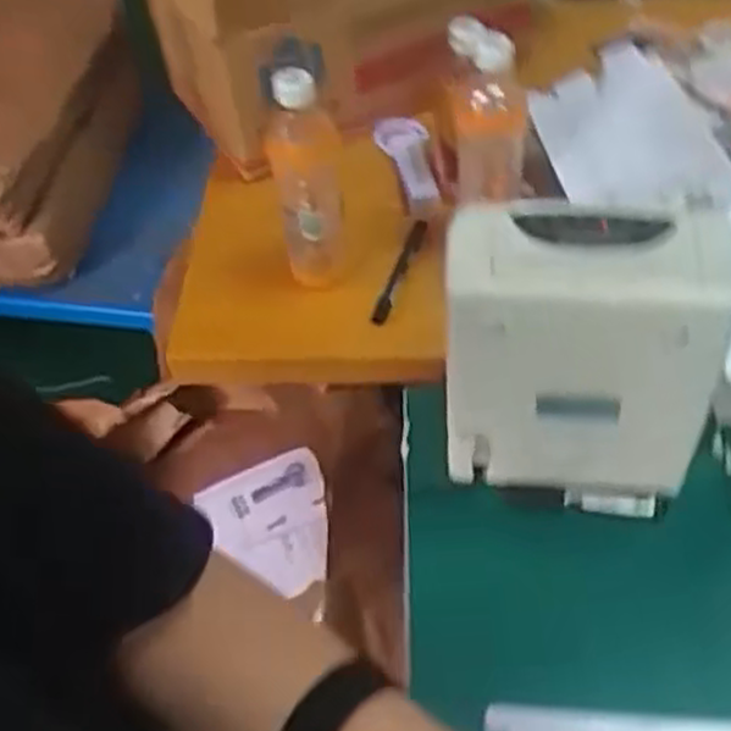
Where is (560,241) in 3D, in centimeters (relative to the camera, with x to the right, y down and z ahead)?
(13.1, -8.3, 61.7)

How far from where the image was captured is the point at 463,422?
70.3 centimetres

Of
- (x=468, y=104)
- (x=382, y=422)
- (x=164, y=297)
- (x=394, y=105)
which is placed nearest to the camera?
(x=468, y=104)

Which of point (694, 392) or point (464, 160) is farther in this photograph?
point (464, 160)

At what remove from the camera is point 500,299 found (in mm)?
595

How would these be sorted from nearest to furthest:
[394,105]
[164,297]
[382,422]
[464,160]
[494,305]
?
1. [494,305]
2. [464,160]
3. [394,105]
4. [382,422]
5. [164,297]

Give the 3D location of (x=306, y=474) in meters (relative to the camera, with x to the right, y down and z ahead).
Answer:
(-0.085, 0.158, 1.360)

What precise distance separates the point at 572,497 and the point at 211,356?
1.193 ft

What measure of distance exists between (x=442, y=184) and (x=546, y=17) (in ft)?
1.080

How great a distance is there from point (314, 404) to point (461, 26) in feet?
2.572

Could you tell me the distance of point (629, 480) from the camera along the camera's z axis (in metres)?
0.734

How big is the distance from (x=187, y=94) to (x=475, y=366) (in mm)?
674

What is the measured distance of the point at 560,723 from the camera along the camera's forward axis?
64.7 cm

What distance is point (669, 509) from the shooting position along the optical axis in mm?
739

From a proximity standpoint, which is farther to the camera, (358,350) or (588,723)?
(358,350)

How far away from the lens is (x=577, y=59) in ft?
3.872

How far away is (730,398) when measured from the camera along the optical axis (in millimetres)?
759

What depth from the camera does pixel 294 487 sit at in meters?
1.364

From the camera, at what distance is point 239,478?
4.572 ft

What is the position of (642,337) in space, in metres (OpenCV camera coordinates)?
(0.181, -0.018, 0.600)

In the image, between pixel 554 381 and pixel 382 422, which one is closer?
pixel 554 381

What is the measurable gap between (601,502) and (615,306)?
22.1 cm

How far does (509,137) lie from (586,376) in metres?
0.349
